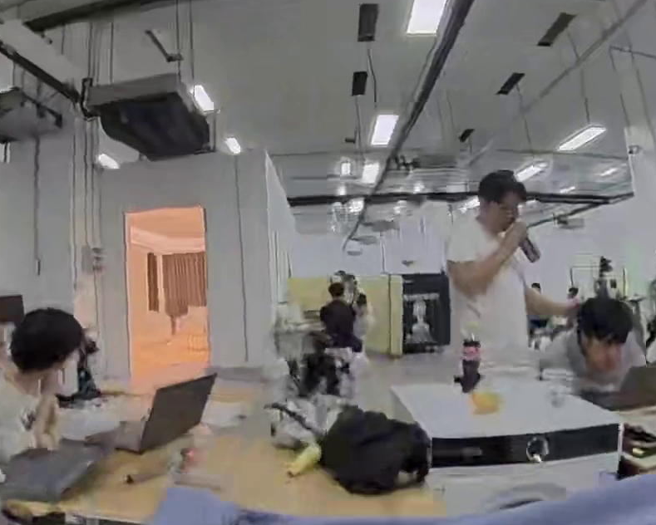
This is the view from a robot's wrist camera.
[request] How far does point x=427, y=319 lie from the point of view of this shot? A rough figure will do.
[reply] 807 cm
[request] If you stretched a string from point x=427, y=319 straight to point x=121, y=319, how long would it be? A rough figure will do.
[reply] 499 cm
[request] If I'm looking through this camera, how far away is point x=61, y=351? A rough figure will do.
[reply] 133 cm
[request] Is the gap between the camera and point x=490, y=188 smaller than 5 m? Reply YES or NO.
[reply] YES
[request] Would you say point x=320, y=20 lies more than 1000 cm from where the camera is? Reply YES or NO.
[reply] NO
